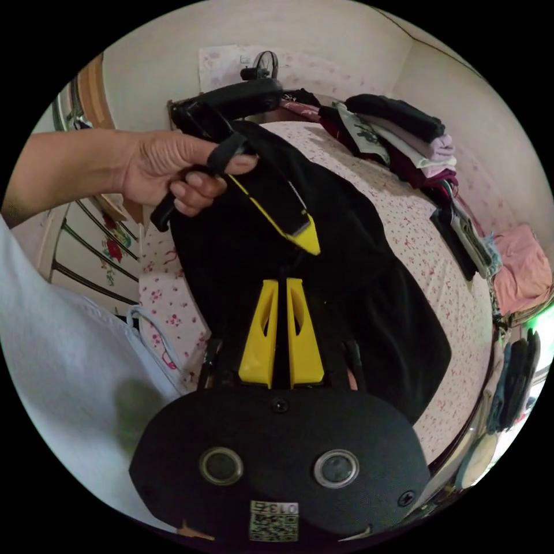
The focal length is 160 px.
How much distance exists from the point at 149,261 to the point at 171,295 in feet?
0.26

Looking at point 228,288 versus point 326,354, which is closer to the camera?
point 326,354

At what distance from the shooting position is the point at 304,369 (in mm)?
62

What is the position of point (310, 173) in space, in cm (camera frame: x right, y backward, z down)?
(6.6, -28.2, -21.7)

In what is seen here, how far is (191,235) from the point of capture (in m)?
0.22

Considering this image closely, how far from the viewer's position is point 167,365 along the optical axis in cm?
16.7

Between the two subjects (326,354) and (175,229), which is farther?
(175,229)

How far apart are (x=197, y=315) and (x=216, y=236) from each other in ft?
0.37

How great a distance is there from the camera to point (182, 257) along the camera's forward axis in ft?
0.71

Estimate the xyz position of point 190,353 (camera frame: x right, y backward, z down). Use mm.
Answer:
(-114, -180, 94)

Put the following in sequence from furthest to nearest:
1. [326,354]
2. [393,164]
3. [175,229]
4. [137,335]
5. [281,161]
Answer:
[393,164]
[281,161]
[175,229]
[137,335]
[326,354]

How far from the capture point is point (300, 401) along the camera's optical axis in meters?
0.05

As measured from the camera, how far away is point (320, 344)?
7.2 cm

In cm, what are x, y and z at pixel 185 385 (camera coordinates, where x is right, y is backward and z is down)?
(-12.0, -16.3, 13.5)

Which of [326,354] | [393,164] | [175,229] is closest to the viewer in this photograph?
[326,354]

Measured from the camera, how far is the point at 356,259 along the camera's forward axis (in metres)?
0.23

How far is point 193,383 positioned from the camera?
0.544 feet

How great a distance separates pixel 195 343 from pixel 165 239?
178 mm

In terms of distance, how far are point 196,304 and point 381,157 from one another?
710 mm

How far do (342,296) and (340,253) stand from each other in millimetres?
66

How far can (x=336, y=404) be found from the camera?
0.143 feet

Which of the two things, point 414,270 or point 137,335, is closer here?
point 137,335
